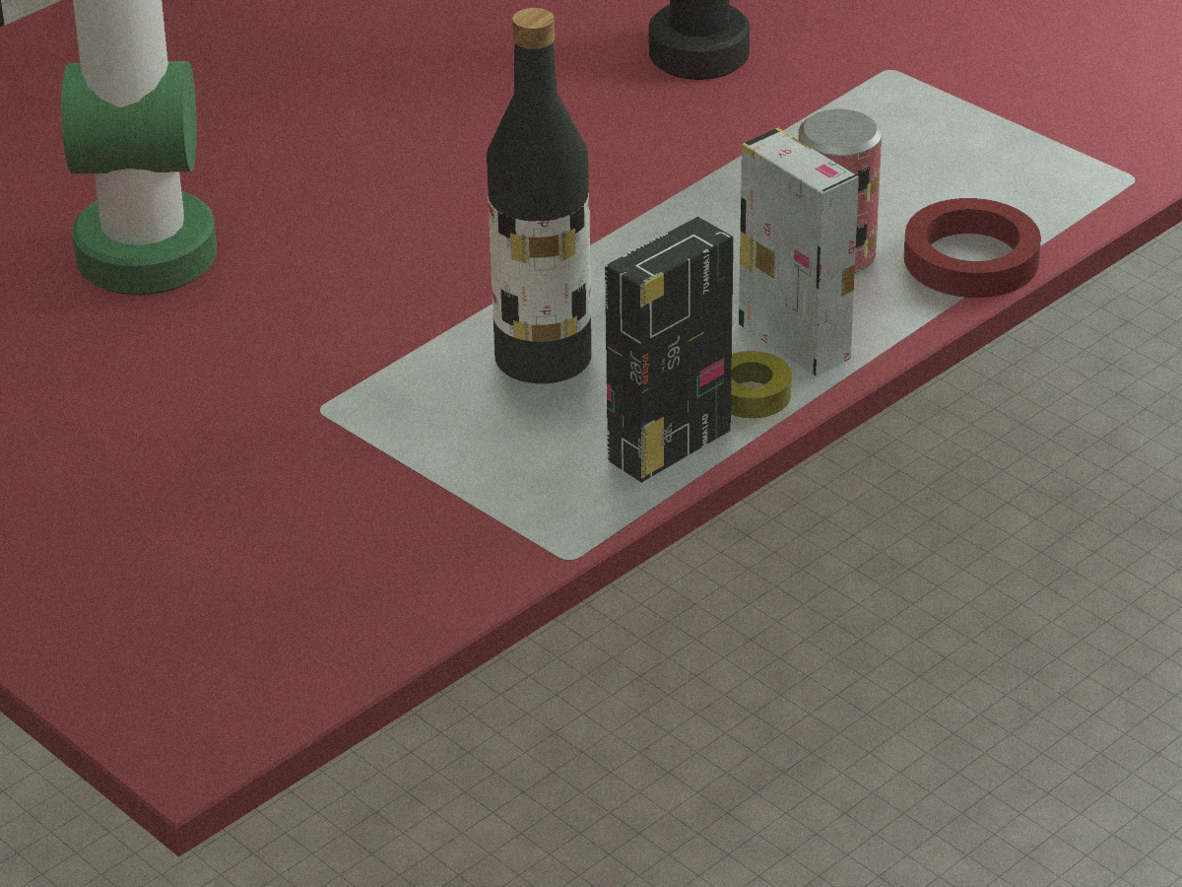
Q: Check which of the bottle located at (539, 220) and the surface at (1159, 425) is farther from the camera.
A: the surface at (1159, 425)
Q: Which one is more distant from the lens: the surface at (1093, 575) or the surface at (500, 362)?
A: the surface at (1093, 575)
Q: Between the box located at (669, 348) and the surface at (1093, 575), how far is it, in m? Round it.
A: 1.5 meters
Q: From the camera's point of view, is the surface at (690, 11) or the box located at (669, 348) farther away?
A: the surface at (690, 11)
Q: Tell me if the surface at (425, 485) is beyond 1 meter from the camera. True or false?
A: true
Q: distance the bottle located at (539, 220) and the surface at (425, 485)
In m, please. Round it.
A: 0.2 meters
